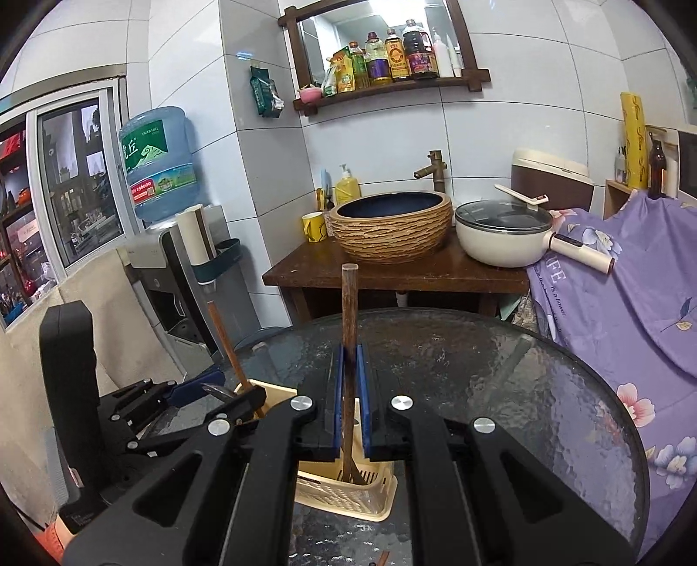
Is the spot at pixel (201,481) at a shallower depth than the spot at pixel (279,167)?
yes
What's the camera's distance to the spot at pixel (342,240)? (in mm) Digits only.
781
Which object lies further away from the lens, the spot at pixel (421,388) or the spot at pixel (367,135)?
spot at pixel (367,135)
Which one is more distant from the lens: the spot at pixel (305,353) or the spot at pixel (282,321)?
spot at pixel (282,321)
